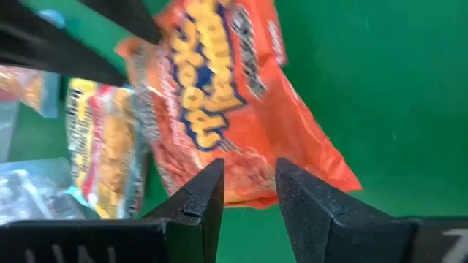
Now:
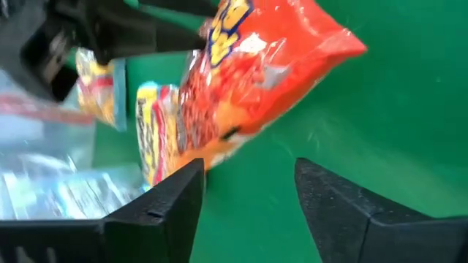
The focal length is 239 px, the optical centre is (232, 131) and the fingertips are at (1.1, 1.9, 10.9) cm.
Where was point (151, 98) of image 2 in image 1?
[90, 92]
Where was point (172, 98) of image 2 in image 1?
[115, 98]
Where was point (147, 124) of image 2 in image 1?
[80, 120]
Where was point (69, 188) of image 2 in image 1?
out of view
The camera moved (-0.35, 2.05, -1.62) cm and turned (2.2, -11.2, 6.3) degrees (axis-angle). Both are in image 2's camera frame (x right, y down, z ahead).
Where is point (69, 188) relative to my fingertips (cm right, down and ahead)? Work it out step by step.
Match in image 1: out of view, so can't triangulate
Depth by eye ≈ 27.4 cm
Right of the camera ≈ -19.0 cm
Down from the camera ≈ 6.7 cm
Offset = (right, down, depth) − fingertips = (-19.0, 6.7, 27.4) − (1.1, 1.9, 10.9) = (-20.1, 4.8, 16.5) cm
Between the fingers? no
